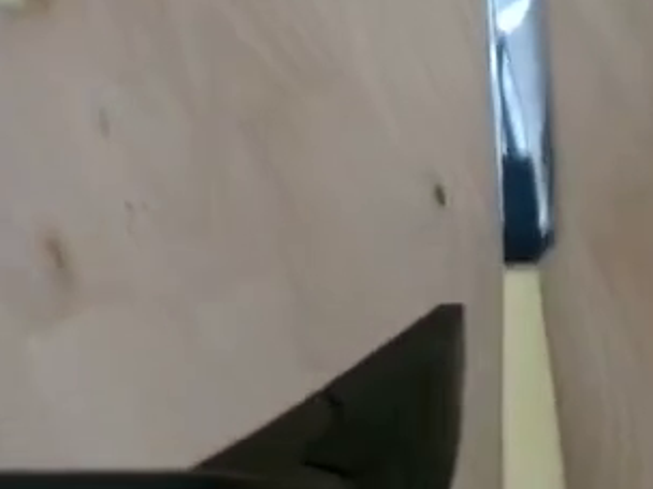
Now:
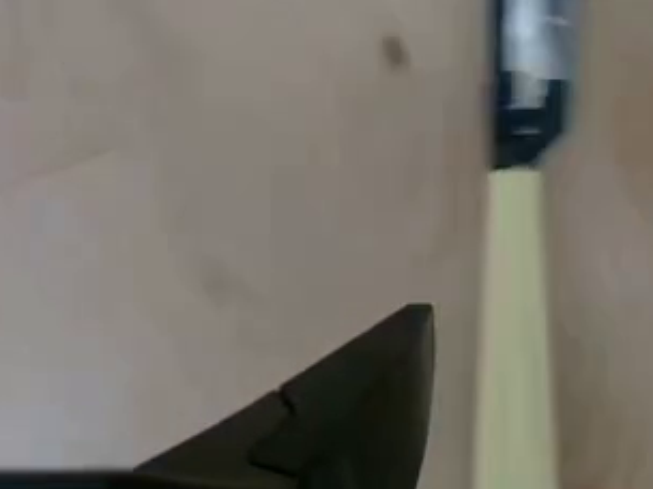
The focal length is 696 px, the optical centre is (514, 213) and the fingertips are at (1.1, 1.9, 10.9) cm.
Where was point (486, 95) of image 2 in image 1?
[500, 221]
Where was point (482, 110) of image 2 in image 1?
[496, 230]
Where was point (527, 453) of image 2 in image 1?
out of view
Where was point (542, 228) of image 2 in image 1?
[544, 311]
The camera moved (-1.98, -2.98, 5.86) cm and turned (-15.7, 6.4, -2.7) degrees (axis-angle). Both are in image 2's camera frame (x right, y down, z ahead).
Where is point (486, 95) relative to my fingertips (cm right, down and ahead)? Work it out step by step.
Match in image 1: (500, 221)
Lens distortion: small
Corrected for the turn = (500, 221) rotated by (15.7, -6.4, 2.7) degrees = (424, 22)
Shift in y = 22 - 95 = -73 px
Pixels from centre = 22 - 213 = -191 px
Depth = (focal length * move down - pixels from centre * move ahead) / shift = (696 * (-2.98) - (-191) * 5.86) / (-73) = (-2074.08 - (-1119.26)) / (-73) = -954.82 / (-73) = 13.1 cm
Right of the camera = (x - centre x) * depth / focal length = (486 - 514) * 13.1 / 696 = -0.5 cm
Down from the camera = (y - centre y) * depth / focal length = (95 - 213) * 13.1 / 696 = -2.2 cm
Offset = (right, down, depth) - fingertips = (-0.5, -2.2, 13.1) - (1.1, 1.9, 10.9) = (-1.6, -4.1, 2.2) cm
Between the fingers? no
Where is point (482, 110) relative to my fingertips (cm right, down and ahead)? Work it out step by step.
Match in image 1: (496, 230)
Lens distortion: small
Corrected for the turn = (496, 230) rotated by (15.7, -6.4, 2.7) degrees = (419, 32)
Shift in y = 32 - 110 = -78 px
Pixels from centre = 32 - 213 = -181 px
Depth = (focal length * move down - pixels from centre * move ahead) / shift = (696 * (-2.98) - (-181) * 5.86) / (-78) = (-2074.08 - (-1060.66)) / (-78) = -1013.42 / (-78) = 13.0 cm
Right of the camera = (x - centre x) * depth / focal length = (482 - 514) * 13.0 / 696 = -0.6 cm
Down from the camera = (y - centre y) * depth / focal length = (110 - 213) * 13.0 / 696 = -1.9 cm
Offset = (right, down, depth) - fingertips = (-0.6, -1.9, 13.0) - (1.1, 1.9, 10.9) = (-1.7, -3.8, 2.1) cm
Between the fingers? no
